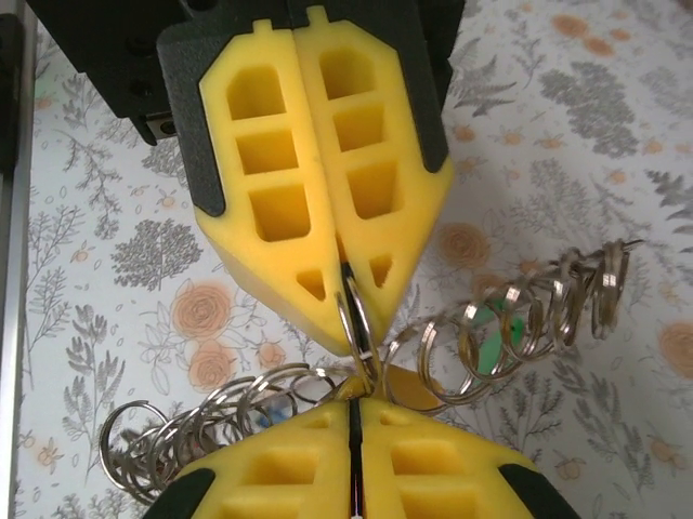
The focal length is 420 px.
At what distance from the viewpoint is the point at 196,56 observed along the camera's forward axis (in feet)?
0.26

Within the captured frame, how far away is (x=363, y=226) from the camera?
0.08 metres

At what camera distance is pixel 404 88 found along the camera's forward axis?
0.08 meters

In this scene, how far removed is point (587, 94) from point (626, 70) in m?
0.07

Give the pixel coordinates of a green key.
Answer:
(492, 349)

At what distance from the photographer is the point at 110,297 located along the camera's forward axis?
0.29 meters

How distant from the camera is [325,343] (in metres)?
0.09

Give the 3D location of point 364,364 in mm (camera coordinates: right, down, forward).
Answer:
(3, 21, 84)

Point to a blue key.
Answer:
[274, 415]

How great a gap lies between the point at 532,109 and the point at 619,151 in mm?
86

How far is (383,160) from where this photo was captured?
8.2 centimetres

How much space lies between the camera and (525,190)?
1.153 feet

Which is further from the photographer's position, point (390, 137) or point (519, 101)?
point (519, 101)

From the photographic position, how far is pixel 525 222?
0.34m

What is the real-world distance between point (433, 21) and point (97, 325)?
27.4 centimetres

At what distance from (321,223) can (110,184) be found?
31.8cm

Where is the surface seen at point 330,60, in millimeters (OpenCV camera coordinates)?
(-4, -40, 84)

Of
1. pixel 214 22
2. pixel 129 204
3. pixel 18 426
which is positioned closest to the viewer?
pixel 214 22

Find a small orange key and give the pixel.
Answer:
[406,390]

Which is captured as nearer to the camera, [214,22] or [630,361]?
[214,22]
